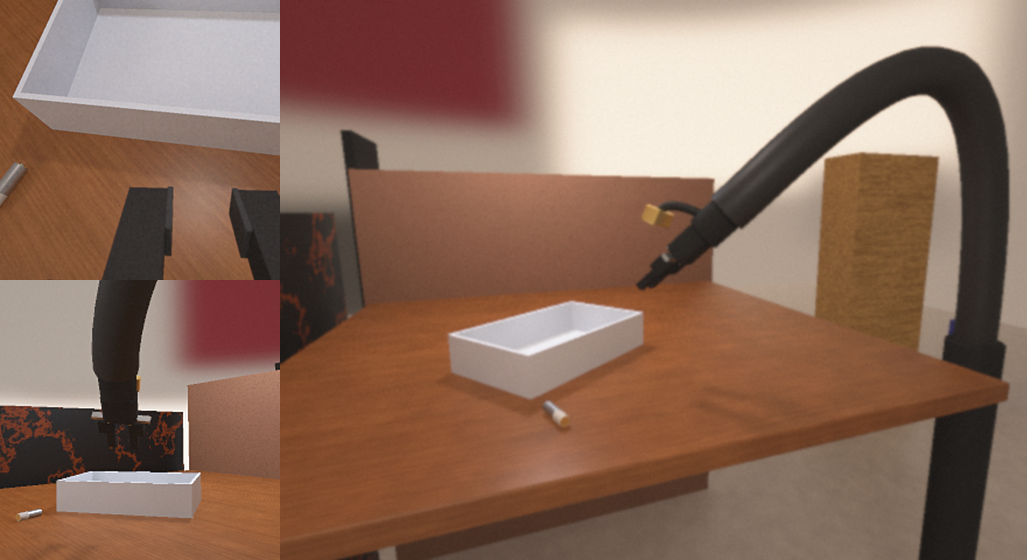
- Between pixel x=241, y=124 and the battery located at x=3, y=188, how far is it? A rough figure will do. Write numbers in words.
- Twenty-three centimetres.
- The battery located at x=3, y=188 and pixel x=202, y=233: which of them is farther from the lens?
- The battery located at x=3, y=188.
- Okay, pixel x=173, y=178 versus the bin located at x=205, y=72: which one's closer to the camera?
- Pixel x=173, y=178.
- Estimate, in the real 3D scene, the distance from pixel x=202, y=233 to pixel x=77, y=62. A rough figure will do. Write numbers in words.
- Twenty-four centimetres.
